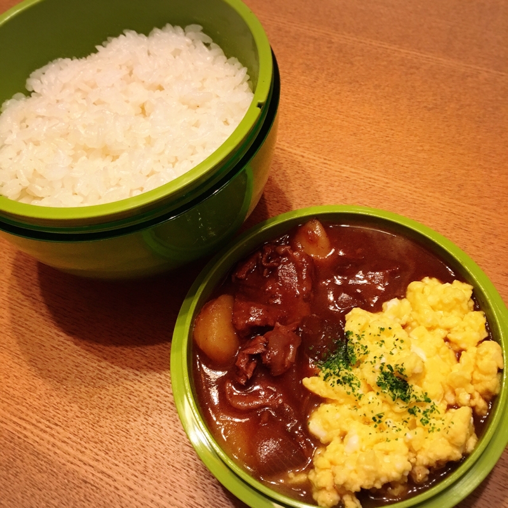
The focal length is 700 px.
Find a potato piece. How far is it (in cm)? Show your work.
Pixel: (217, 330)
Opposite edges: (216, 298), (220, 364)
Apparent span = √((220 - 216)² + (364 - 298)²) = 66 px
Actual span ≈ 2.4 cm
Distance = focal length · actual span / apparent span = 700 · 2.4 / 66 = 25.5 cm
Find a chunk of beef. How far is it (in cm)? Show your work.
Pixel: (272, 288)
Opposite edges: (237, 330), (302, 252)
Apparent span = √((302 - 237)² + (330 - 252)²) = 102 px
Actual span ≈ 3.8 cm
Distance = focal length · actual span / apparent span = 700 · 3.8 / 102 = 26.1 cm
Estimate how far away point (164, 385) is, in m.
0.269
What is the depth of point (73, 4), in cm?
28.7
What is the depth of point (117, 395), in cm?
26.7
